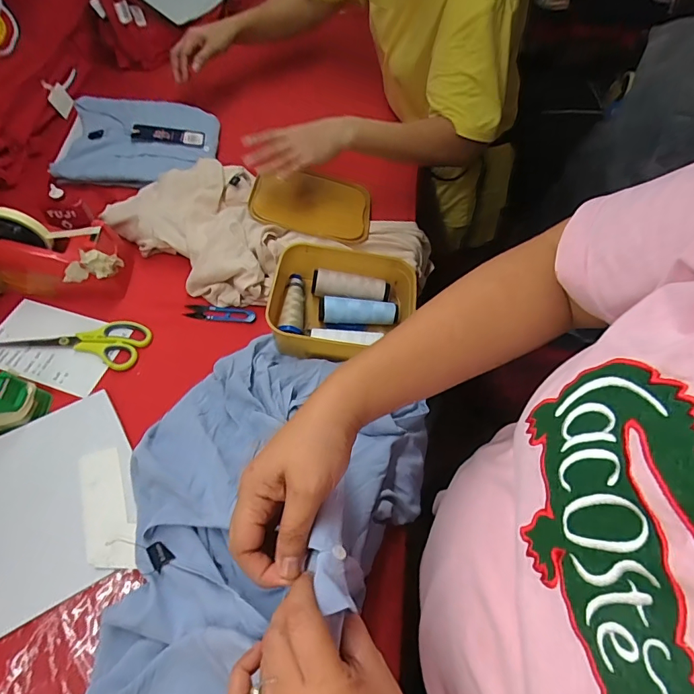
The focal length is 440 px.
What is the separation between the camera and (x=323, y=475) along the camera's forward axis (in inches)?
12.32

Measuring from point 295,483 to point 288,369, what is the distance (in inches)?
11.09

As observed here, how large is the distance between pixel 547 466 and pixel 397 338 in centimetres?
15.6

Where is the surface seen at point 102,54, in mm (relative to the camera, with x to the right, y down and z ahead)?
(-492, -588, 886)

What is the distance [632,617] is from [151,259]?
692 millimetres

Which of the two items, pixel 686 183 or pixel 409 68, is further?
pixel 409 68

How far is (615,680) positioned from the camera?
0.178 m

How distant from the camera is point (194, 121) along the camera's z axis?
812 mm

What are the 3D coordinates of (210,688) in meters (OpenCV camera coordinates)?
(-0.125, 0.311, 0.402)

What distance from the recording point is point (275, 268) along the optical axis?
0.663m

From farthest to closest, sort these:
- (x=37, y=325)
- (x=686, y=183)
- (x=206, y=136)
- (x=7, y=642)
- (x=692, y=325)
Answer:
(x=206, y=136) → (x=37, y=325) → (x=7, y=642) → (x=686, y=183) → (x=692, y=325)

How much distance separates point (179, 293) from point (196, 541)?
35.6 centimetres

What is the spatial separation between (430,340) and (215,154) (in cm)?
62.6

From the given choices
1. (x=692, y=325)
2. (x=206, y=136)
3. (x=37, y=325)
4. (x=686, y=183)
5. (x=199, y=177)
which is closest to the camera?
(x=692, y=325)

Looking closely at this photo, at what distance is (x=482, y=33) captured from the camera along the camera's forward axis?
602 mm

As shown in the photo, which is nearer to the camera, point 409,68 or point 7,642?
point 7,642

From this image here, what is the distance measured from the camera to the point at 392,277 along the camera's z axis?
670mm

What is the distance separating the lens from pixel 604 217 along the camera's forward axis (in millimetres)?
312

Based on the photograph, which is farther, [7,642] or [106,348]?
[106,348]

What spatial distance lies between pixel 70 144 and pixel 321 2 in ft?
1.833

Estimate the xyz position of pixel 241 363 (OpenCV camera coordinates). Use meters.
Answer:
(-0.138, 0.022, 0.580)

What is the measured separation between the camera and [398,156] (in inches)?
29.35

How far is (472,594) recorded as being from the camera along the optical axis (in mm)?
317
